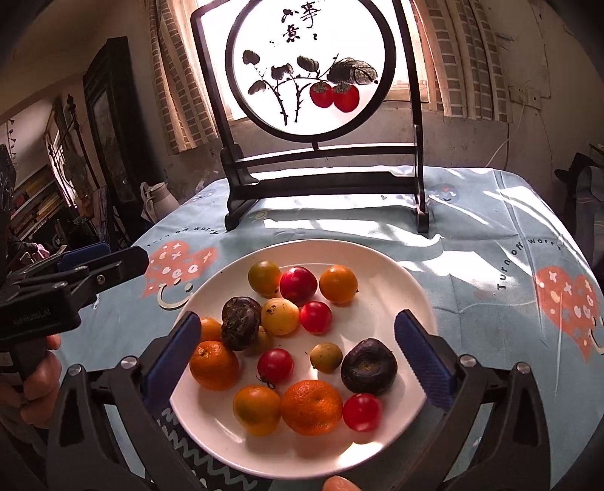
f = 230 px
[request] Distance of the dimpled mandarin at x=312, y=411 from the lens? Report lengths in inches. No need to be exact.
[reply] 5
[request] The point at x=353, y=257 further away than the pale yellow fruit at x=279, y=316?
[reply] yep
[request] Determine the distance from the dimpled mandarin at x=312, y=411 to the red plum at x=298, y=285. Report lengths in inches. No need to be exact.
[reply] 5
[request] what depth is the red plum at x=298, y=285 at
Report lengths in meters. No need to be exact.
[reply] 0.23
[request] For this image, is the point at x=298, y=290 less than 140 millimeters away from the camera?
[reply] nope
